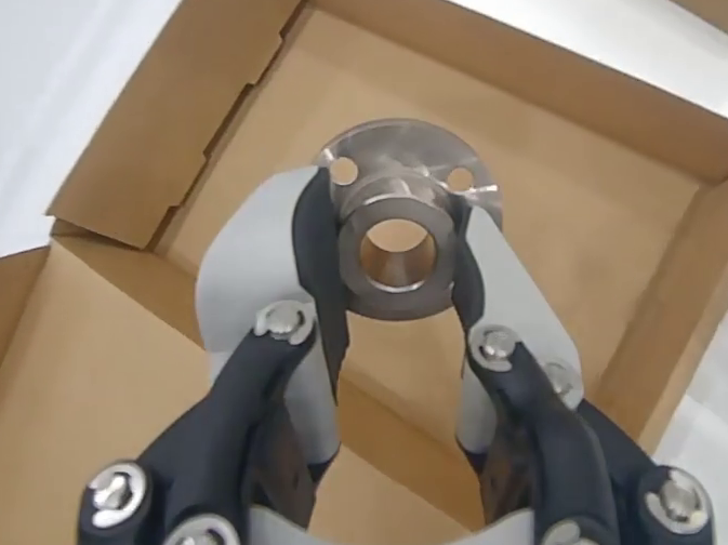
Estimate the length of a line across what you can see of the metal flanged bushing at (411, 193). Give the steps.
Physical size: about 5.4 cm
Opposite edges: (397, 119), (435, 313)
Size in the image = sqrt((435 - 397)^2 + (313 - 119)^2) = 198 px
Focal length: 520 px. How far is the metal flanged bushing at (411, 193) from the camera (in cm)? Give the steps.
Depth = focal length * physical size / size in the image = 520 * 5.4 / 198 = 14.2 cm
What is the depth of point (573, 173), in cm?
29.9
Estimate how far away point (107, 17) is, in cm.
116.4
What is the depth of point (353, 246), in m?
0.137
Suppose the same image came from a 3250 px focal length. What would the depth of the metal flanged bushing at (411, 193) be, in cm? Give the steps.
Depth = focal length * physical size / size in the image = 3250 * 5.4 / 198 = 88.6 cm
